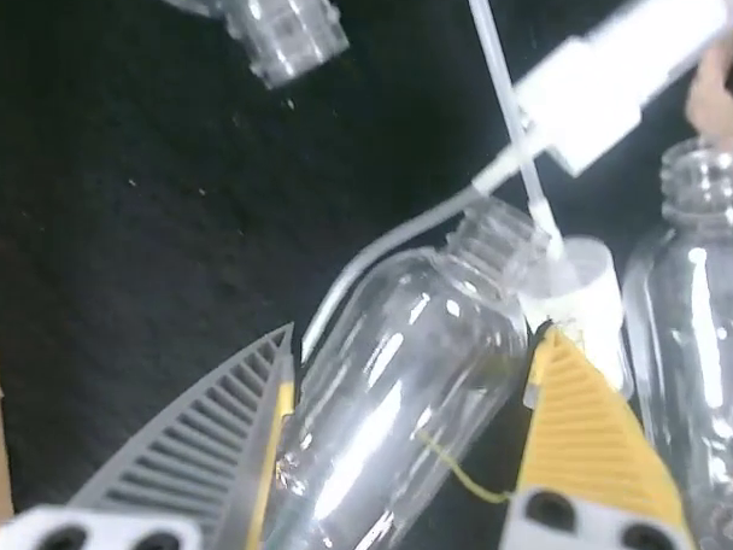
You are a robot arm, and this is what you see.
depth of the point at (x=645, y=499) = 8 cm
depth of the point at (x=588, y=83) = 13 cm
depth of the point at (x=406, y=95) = 13 cm
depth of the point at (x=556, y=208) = 14 cm
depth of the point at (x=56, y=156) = 15 cm
